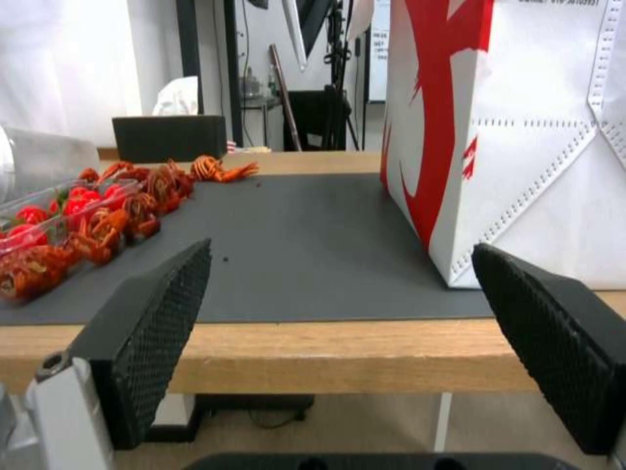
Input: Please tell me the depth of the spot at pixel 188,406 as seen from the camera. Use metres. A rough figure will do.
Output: 1.14 m.
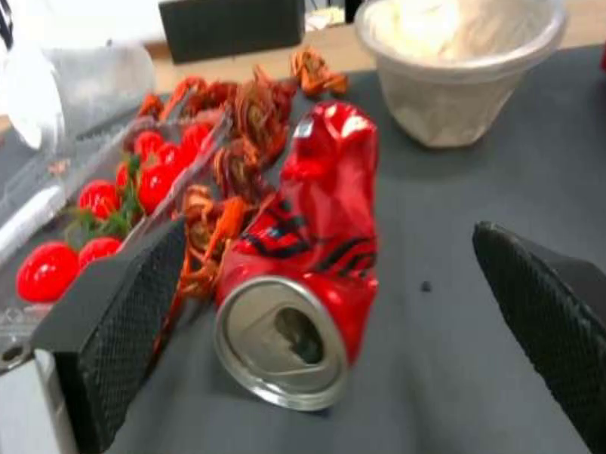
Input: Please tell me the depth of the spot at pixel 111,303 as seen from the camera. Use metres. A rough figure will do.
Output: 0.08 m.
